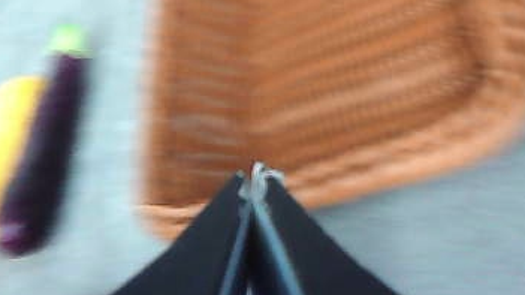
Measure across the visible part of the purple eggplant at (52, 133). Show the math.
Actual size ≈ 17.2 cm
Opposite edges: (14, 255), (83, 35)
Size in the image = √((83 − 14)² + (255 − 35)²) = 231 px
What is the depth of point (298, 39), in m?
0.364
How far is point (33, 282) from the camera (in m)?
0.432
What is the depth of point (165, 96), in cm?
33.7
